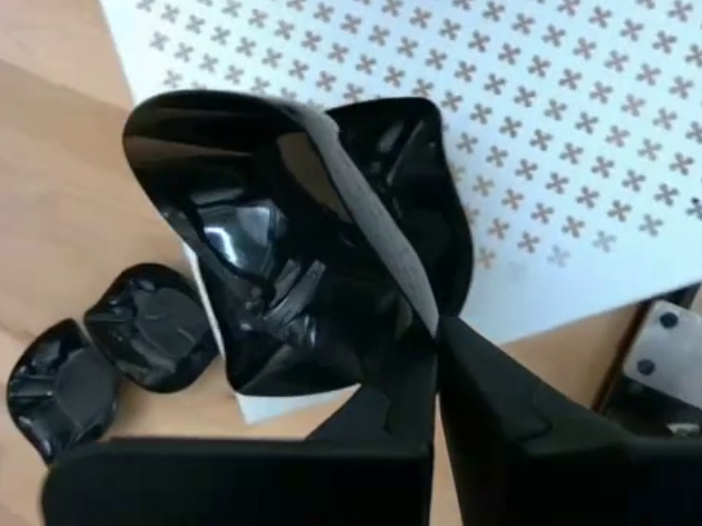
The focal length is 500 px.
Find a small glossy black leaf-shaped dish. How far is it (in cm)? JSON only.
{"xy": [63, 380], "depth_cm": 34.9}
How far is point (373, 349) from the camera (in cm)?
12.1
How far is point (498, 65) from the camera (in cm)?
17.1
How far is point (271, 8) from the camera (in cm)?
18.4
